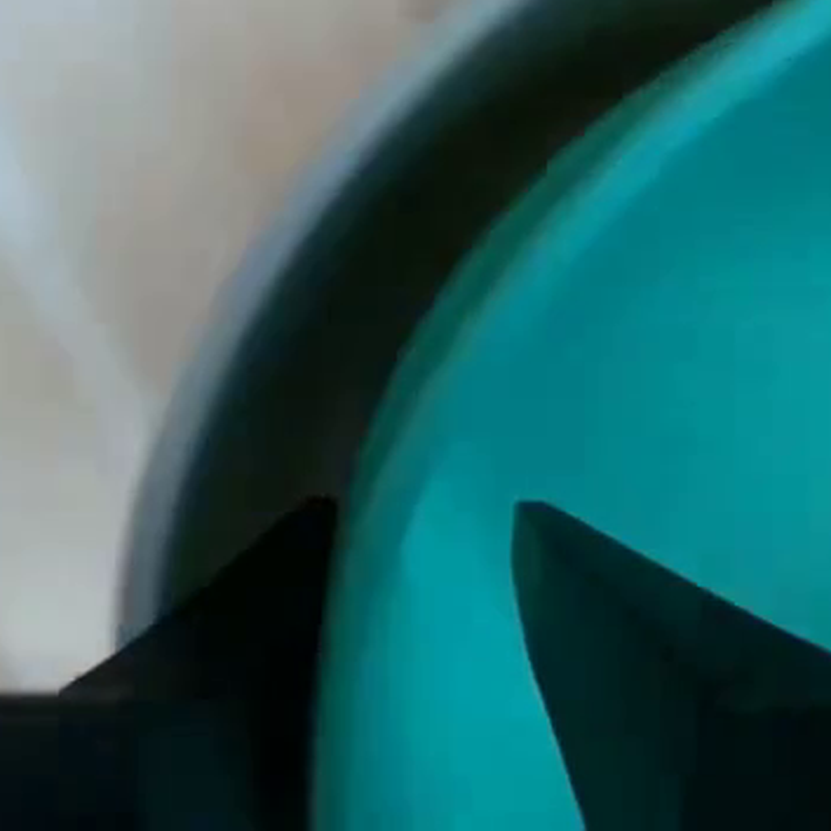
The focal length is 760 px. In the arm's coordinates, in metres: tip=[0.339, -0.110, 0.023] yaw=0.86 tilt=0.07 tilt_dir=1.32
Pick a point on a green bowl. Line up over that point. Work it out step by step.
Green bowl: pixel (785, 339)
Where the gripper would land: (432, 537)
Offset right in the picture ≈ 0.052 m
Offset up in the picture ≈ 0.028 m
Picture right, in the arm's axes = (cos(yaw), sin(yaw)) = (cos(0.86), sin(0.86)) = (0.652, 0.758)
Picture up, in the arm's axes = (-sin(yaw), cos(yaw)) = (-0.758, 0.652)
Move = offset right × picture right + offset up × picture up = 0.052 × (0.652, 0.758) + 0.028 × (-0.758, 0.652) = (0.013, 0.058) m
Target = tip + move = (0.339, -0.110) + (0.013, 0.058) = (0.352, -0.052) m
Distance to move = √(0.013² + 0.058²) = 0.059 m
Lined up before moving (within 0.02 m)? 0.059 ≥ 0.02, so no
